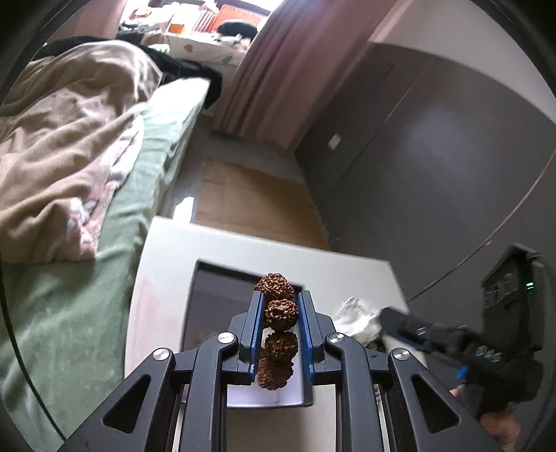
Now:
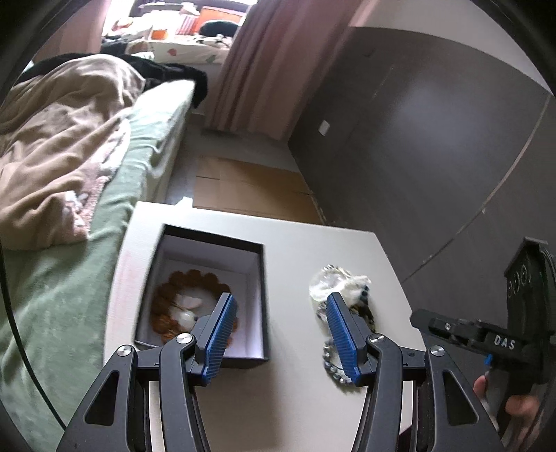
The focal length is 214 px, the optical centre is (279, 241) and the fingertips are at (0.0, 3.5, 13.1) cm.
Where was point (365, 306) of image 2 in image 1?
[380, 338]
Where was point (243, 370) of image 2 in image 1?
[269, 409]
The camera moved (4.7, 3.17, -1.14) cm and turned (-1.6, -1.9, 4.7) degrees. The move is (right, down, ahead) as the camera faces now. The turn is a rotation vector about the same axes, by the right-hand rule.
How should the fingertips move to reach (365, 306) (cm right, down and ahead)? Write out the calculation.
Same point in image 1: (380, 338)
Lens distortion: too large to triangulate
Estimated depth ≈ 27.2 cm
Right of the camera ≈ 12.0 cm
Down from the camera ≈ 9.0 cm
Offset = (right, down, depth) - fingertips = (12.0, 9.0, 27.2) - (0.0, 3.5, 13.1) = (12.0, 5.5, 14.1) cm
Between the fingers? no
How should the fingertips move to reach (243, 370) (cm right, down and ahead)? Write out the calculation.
Same point in image 1: (269, 409)
Lens distortion: too large to triangulate
Estimated depth ≈ 18.0 cm
Right of the camera ≈ -3.5 cm
Down from the camera ≈ 12.5 cm
Offset = (right, down, depth) - fingertips = (-3.5, 12.5, 18.0) - (0.0, 3.5, 13.1) = (-3.5, 9.0, 4.9) cm
Between the fingers? no
